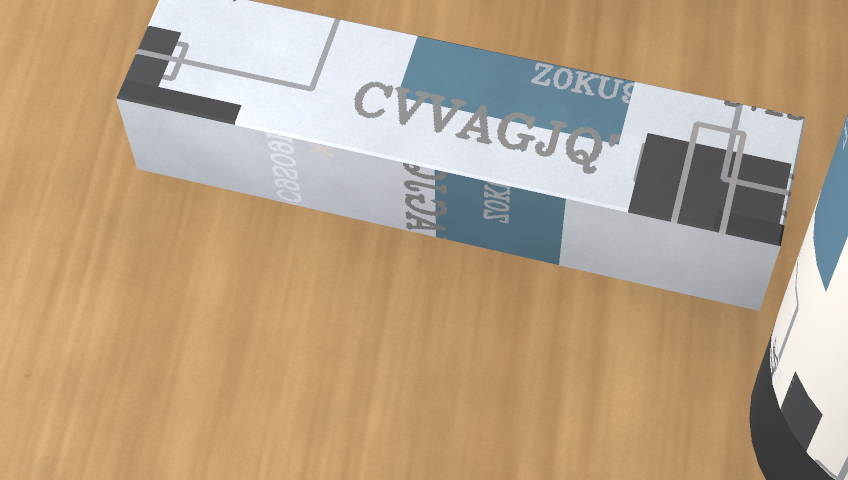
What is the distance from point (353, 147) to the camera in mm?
516

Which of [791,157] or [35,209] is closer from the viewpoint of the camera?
[791,157]

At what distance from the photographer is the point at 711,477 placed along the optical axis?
0.51 metres

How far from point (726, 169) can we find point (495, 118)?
0.07m

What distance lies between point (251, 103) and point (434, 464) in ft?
0.40

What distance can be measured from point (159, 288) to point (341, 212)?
2.46 inches

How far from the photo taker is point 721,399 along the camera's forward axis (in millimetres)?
519

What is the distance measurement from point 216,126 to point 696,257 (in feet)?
0.50

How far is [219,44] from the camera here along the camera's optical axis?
1.759 ft

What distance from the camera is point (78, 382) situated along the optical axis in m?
0.53

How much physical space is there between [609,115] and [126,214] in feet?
0.52

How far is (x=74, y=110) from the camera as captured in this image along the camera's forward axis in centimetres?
57.6

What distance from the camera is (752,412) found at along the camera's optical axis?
0.51 meters

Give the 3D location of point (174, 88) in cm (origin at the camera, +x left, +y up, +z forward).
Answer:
(7.7, 4.7, 52.8)

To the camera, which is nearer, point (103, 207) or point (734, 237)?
point (734, 237)

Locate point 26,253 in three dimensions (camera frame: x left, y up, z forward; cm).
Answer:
(12.7, -0.4, 54.8)

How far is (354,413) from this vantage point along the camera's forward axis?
0.52 metres

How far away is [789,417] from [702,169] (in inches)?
3.26

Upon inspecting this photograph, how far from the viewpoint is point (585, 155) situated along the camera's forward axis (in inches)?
20.21

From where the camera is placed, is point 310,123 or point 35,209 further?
point 35,209

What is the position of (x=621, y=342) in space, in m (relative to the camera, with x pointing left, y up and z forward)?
(-0.061, -0.032, 0.529)
